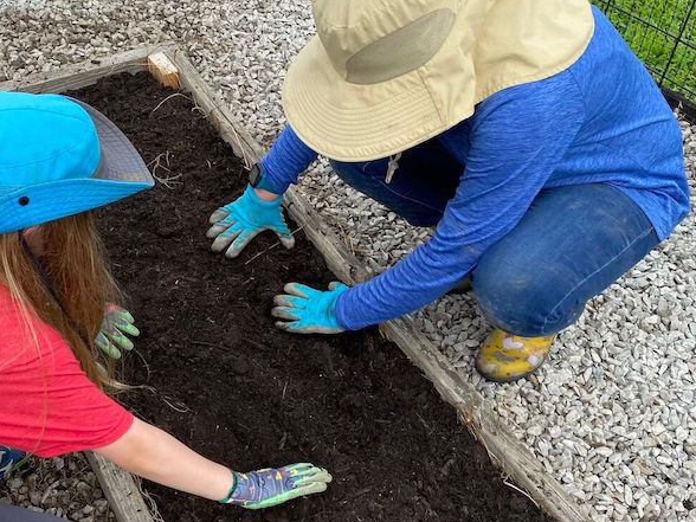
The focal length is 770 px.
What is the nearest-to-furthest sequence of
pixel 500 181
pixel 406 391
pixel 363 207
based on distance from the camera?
1. pixel 500 181
2. pixel 406 391
3. pixel 363 207

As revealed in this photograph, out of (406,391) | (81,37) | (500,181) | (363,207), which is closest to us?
(500,181)

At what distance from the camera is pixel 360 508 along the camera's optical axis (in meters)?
2.06

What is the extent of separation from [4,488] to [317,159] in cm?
168

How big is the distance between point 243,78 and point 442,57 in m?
1.99

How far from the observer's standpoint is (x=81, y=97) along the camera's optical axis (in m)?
3.22

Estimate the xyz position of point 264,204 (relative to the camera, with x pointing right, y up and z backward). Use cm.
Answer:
(-28, 19, -257)

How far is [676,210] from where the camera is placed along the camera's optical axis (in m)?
2.33

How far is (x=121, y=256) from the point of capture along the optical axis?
2.61 metres

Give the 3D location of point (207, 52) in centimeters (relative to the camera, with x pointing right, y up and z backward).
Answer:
(-66, 97, -366)

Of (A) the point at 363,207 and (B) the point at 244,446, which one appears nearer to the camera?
(B) the point at 244,446

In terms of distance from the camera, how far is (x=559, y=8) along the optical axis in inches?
75.6

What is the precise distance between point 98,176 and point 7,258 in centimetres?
22

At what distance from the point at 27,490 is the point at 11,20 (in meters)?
2.55

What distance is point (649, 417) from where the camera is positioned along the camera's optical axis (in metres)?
2.43

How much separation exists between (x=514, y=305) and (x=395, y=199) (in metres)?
0.59

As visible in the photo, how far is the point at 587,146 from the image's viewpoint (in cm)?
216

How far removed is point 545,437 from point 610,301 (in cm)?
66

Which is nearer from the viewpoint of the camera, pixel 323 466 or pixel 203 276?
pixel 323 466

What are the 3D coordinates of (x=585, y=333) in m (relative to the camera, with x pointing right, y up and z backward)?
(0.80, -0.25, -2.65)

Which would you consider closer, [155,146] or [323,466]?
[323,466]

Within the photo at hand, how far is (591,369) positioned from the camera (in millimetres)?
2529

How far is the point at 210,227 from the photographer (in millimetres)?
2686
